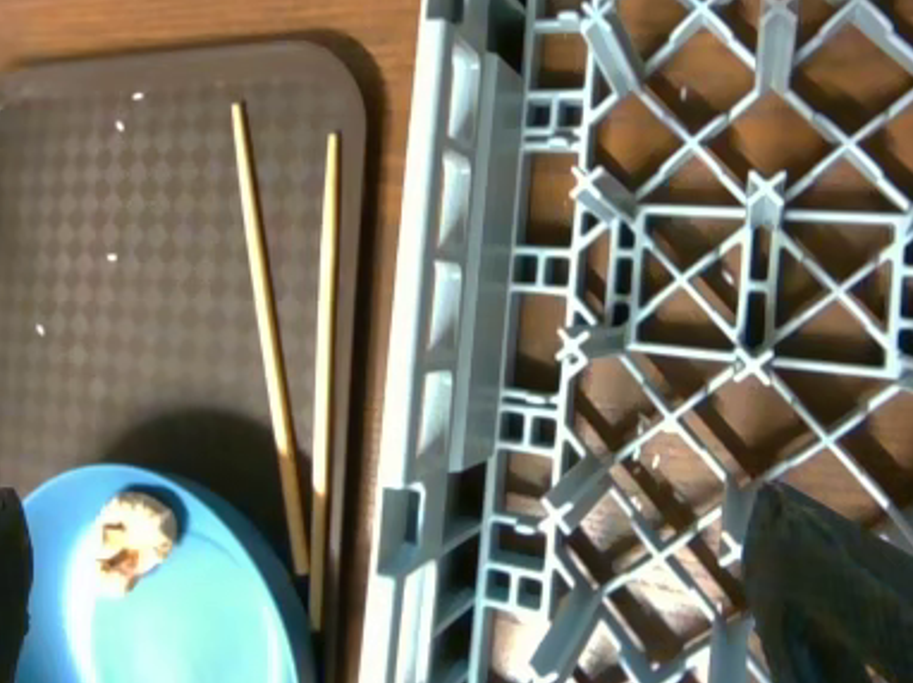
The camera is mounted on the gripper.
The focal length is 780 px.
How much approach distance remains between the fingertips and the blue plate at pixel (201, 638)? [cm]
The blue plate at pixel (201, 638) is 20.6 centimetres ahead.

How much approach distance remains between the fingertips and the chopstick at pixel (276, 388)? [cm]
The chopstick at pixel (276, 388) is 24.9 centimetres ahead.

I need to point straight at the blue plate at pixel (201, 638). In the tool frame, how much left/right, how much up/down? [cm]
The in-plane displacement from the gripper axis to the blue plate at pixel (201, 638) amounts to 9.8 centimetres left and 26.3 centimetres down.

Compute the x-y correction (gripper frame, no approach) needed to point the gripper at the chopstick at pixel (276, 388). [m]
The in-plane displacement from the gripper axis to the chopstick at pixel (276, 388) amounts to 0.059 metres left and 0.139 metres down.

